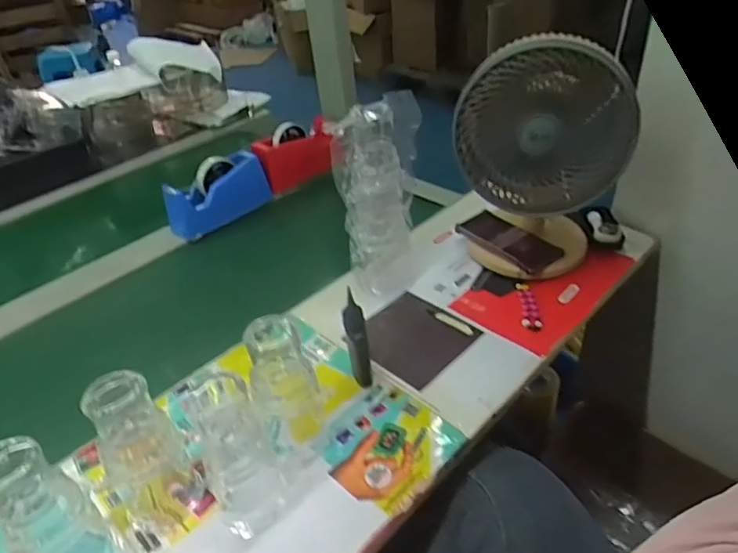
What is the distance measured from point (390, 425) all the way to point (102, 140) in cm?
105.4

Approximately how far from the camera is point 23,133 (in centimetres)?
119.8

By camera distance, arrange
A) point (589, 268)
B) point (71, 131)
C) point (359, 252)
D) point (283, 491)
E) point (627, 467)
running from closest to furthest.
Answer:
point (283, 491), point (359, 252), point (589, 268), point (627, 467), point (71, 131)

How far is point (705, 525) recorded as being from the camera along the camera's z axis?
0.871 feet

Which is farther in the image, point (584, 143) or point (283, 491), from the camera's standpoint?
point (584, 143)

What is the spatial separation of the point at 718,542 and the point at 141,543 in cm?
51.9

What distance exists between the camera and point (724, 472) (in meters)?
0.961

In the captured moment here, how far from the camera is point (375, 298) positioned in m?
0.815

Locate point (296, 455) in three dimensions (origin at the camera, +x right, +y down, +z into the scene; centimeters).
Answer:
(-8.3, 20.4, 62.1)

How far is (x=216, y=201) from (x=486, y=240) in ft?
1.613

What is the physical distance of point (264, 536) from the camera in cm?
56.8

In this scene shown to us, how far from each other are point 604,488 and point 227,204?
960 mm

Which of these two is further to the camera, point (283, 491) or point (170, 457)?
point (283, 491)

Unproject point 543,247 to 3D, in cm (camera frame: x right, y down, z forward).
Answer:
(27.8, -4.7, 86.8)

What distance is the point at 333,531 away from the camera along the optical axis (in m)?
0.566

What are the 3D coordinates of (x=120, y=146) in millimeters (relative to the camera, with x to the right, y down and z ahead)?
(-600, -314, 1313)

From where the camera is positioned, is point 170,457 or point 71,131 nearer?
point 170,457

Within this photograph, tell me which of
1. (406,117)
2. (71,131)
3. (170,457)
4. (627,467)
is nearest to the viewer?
(170,457)

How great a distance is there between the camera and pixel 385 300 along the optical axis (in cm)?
82.3

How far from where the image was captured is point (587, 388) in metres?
1.177

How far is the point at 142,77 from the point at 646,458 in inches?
55.07

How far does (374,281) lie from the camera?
0.813m

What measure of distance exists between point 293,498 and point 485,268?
17.96 inches
